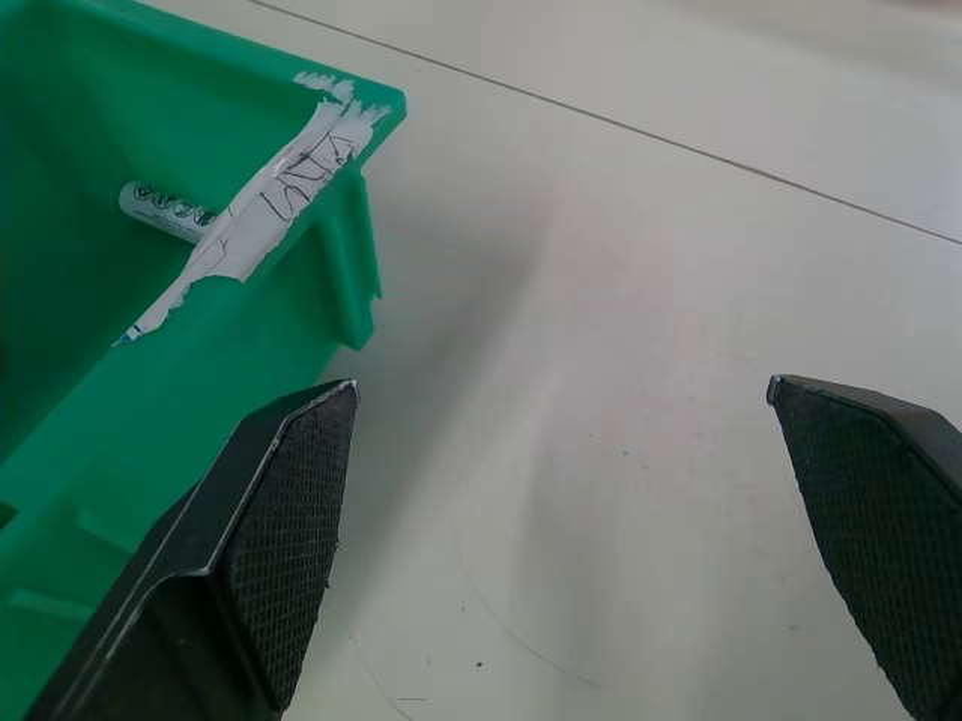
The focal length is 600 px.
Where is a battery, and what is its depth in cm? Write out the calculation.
Pixel: (167, 211)
Edge pixels: (158, 229), (172, 196)
Size in the image = √((172 - 158)² + (229 - 196)²) = 36 px
True size ≈ 1.2 cm
Distance = focal length × true size / size in the image = 600 × 1.2 / 36 = 20.0 cm
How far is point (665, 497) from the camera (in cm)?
16.9
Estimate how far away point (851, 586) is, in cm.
7.9
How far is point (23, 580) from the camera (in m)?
0.094
